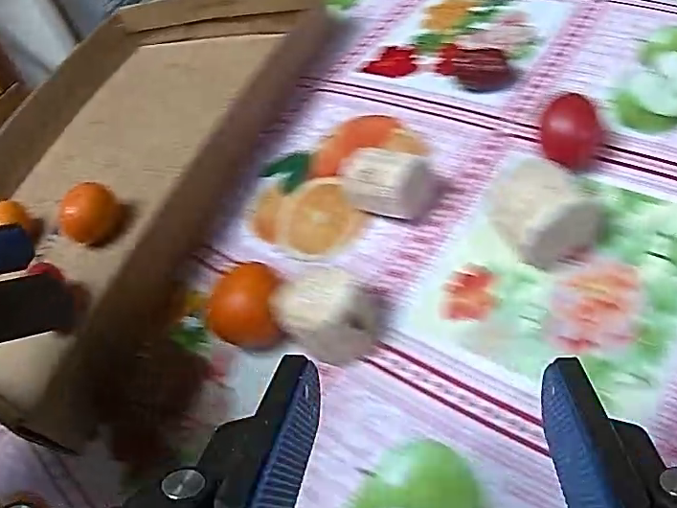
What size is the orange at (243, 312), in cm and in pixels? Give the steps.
True span ≈ 3.1 cm
Endpoints: (243, 263), (243, 346)
Span in pixels = 346 − 263 = 83 px
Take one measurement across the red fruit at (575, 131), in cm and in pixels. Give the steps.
True span ≈ 2.7 cm
Endpoints: (542, 115), (601, 144)
Span in pixels = √((601 − 542)² + (144 − 115)²) = 66 px
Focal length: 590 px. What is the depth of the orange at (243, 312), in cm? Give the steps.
Depth = focal length × true span / span in pixels = 590 × 3.1 / 83 = 22.0 cm
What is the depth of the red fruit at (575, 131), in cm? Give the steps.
Depth = focal length × true span / span in pixels = 590 × 2.7 / 66 = 24.1 cm
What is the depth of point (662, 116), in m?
0.249
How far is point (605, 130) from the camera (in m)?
0.251
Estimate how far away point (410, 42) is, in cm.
33.9
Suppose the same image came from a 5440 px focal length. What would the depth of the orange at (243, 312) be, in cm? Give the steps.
Depth = focal length × true span / span in pixels = 5440 × 3.1 / 83 = 203.2 cm
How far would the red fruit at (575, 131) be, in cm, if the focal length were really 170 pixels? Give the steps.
Depth = focal length × true span / span in pixels = 170 × 2.7 / 66 = 7.0 cm
